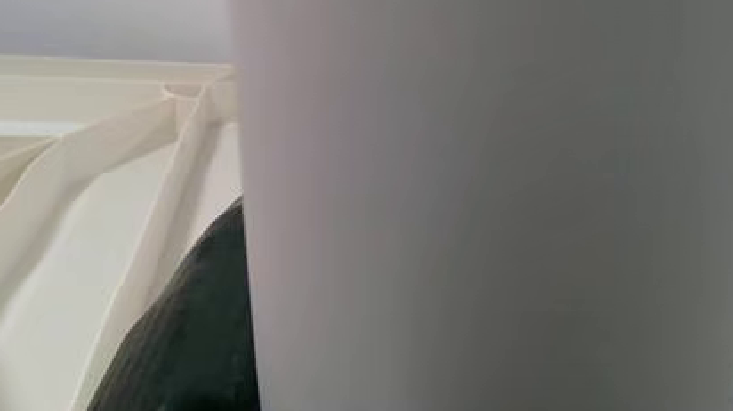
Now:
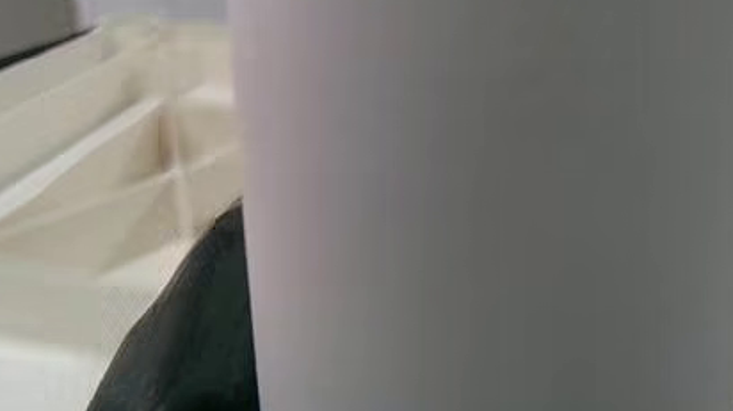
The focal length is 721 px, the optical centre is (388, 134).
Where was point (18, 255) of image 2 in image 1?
out of view
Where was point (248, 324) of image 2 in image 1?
on the gripper
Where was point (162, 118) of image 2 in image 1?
out of view
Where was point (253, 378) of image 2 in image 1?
on the gripper
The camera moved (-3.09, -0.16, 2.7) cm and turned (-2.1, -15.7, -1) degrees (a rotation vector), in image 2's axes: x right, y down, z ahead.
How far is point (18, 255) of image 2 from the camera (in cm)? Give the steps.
Match in image 1: out of view, so can't triangulate
Depth ≈ 29.1 cm
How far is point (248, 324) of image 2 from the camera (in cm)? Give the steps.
Match in image 1: it moves with the camera, so can't triangulate
Depth ≈ 6.3 cm
